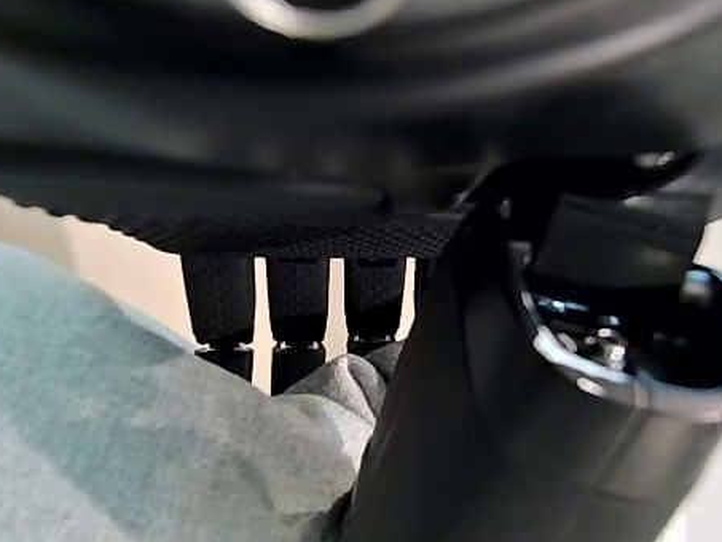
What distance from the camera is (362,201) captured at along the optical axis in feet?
0.260

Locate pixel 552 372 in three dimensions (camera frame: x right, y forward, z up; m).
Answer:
(0.026, 0.066, -0.014)

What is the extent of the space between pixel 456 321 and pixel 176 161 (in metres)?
0.048

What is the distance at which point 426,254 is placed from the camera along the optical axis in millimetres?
109

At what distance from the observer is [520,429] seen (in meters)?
0.073

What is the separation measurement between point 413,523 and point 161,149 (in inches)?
3.24

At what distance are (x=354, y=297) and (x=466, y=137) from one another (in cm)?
8.5

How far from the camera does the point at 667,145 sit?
0.206 ft

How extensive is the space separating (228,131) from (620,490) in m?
0.079

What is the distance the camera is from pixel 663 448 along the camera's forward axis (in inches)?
2.83

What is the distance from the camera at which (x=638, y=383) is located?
0.065 m

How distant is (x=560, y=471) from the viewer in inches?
2.91

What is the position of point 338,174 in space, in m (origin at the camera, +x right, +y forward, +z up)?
(-0.003, 0.072, 0.014)

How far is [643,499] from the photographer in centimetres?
7.6

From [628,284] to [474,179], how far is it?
0.095ft

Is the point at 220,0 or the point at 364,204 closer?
the point at 220,0

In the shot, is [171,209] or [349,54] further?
[171,209]

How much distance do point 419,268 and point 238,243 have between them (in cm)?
4.6

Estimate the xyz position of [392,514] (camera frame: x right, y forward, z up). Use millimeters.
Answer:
(7, 98, -51)

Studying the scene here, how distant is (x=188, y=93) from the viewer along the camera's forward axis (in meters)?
0.058
